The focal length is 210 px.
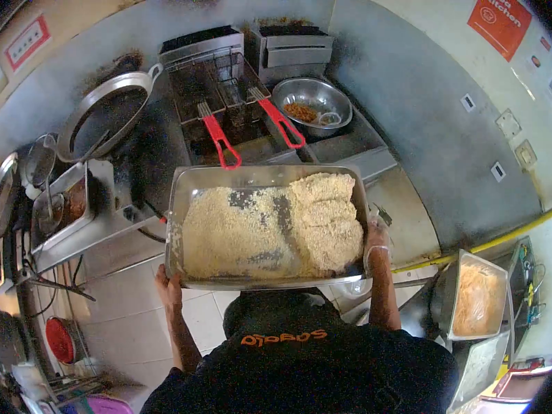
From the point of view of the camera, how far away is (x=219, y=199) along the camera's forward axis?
24.05 inches

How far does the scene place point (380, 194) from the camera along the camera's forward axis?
1.148 m

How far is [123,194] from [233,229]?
506mm

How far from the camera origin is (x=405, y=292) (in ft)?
6.668

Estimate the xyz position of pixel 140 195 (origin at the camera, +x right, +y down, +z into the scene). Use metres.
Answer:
(-0.533, -0.043, 0.710)

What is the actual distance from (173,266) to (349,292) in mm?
1038

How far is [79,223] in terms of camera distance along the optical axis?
1.986ft

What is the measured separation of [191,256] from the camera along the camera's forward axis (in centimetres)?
53.1

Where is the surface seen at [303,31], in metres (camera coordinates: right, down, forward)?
(0.146, -0.863, 0.774)

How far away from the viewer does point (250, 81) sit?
819 mm

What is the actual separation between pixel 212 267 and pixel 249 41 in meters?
0.956

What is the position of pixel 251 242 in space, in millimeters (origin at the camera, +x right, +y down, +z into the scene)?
(-67, 98, 579)

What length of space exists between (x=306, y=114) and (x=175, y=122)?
2.050 ft

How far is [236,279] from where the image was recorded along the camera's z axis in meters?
0.527

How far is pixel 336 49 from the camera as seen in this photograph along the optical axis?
2.743ft

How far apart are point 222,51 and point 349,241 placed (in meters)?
0.910

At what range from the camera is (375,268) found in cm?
44.3

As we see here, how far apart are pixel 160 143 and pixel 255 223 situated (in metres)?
0.517
